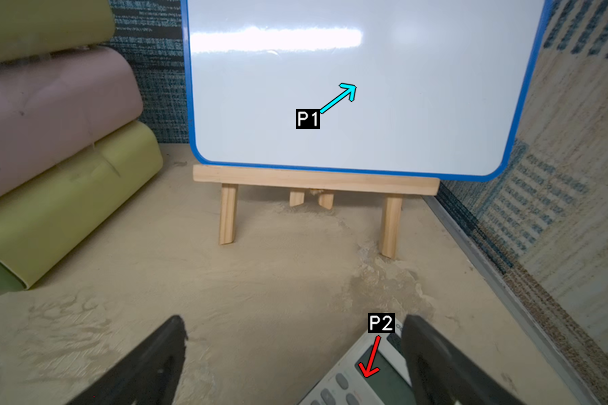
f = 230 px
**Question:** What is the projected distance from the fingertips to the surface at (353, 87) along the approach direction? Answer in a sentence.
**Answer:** Projected onto the approach axis, the distance from the fingertips to the surface at (353, 87) comes to 16.0cm.

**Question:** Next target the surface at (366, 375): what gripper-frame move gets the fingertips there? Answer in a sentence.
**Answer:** The gripper-frame move from the fingertips to the surface at (366, 375) is 5.1cm to the right, 8.9cm down and 3.2cm forward.

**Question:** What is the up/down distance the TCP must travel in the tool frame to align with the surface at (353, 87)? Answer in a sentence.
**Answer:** In the gripper frame, the vertical correction needed to align with the surface at (353, 87) is 8.2cm up.

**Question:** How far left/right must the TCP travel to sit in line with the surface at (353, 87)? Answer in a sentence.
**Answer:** Compared with the fingertips, the surface at (353, 87) sits off to the side by 5.0cm to the right.

